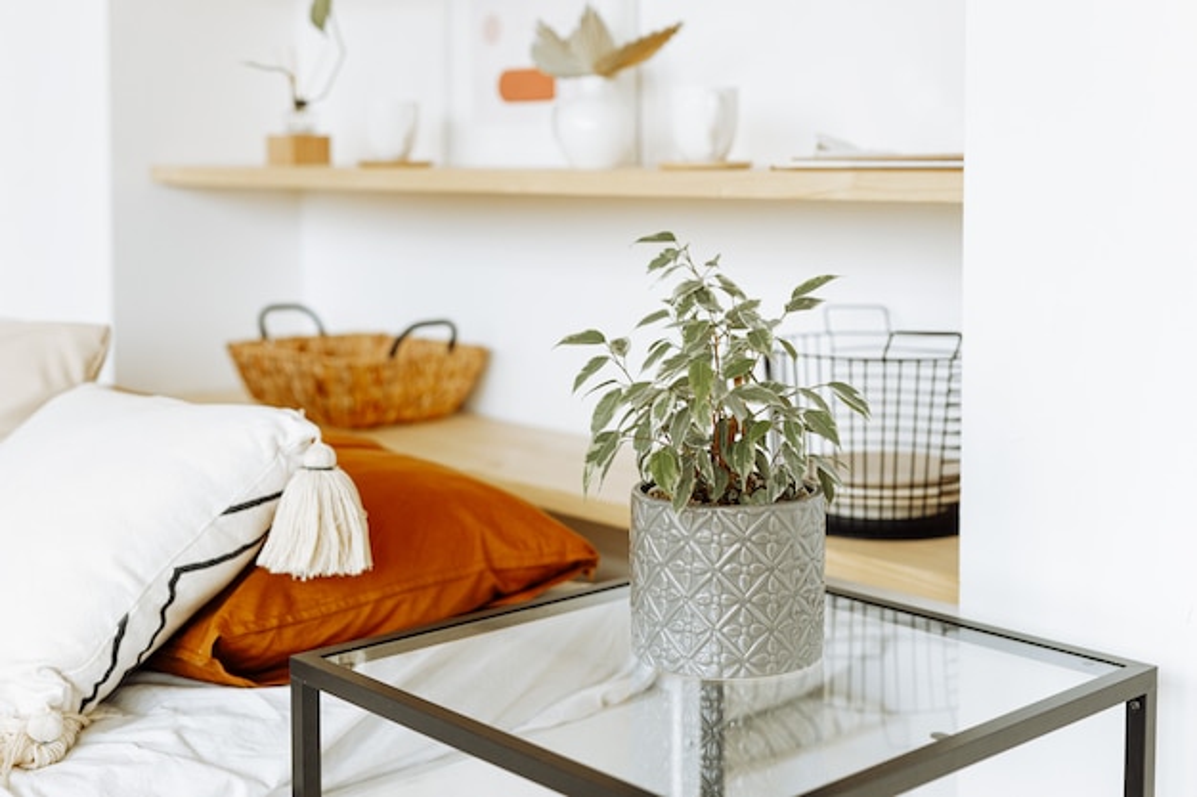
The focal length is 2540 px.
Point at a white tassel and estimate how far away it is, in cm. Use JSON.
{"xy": [318, 522], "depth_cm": 215.1}
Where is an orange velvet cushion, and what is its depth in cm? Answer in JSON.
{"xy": [406, 580], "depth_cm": 228.1}
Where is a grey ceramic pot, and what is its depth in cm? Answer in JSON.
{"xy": [727, 587], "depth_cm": 194.1}
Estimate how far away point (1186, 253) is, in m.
1.995
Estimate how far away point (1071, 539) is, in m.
2.087
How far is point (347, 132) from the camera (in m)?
3.304
